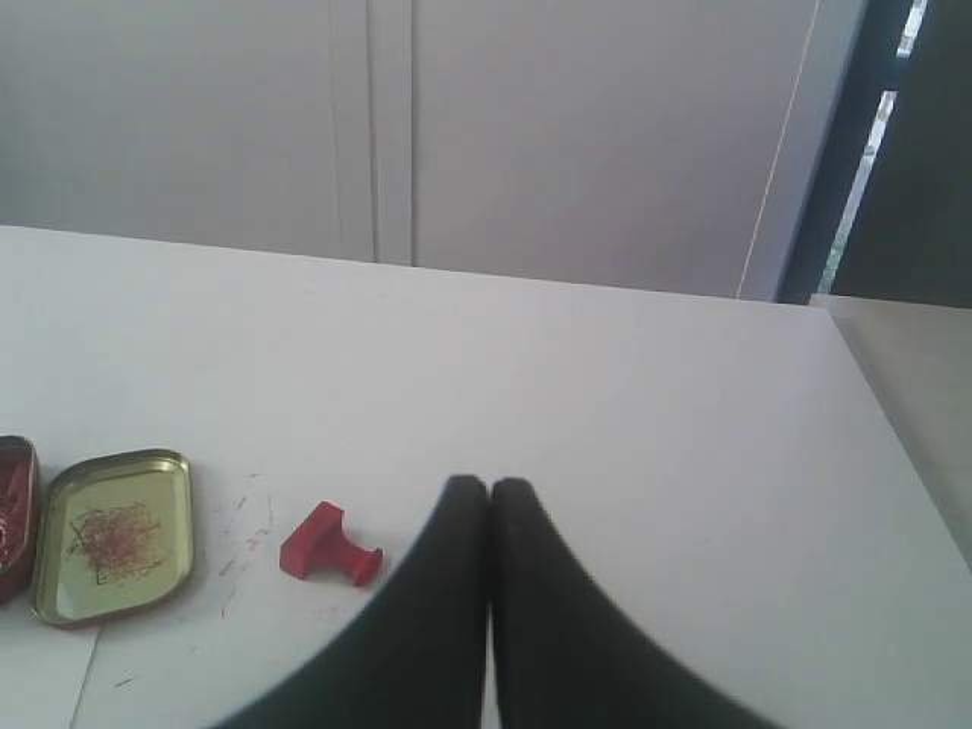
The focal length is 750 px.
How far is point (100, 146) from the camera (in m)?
1.043
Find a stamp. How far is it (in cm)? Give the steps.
Position in the image: (327, 549)
Opposite edges: (298, 526), (363, 585)
Size in pixels = √((363 - 298)² + (585 - 526)²) = 88 px
Real size ≈ 5.2 cm
Depth = focal length × real size / size in pixels = 750 × 5.2 / 88 = 44.3 cm
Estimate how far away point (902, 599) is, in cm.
45.7
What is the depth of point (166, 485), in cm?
49.6
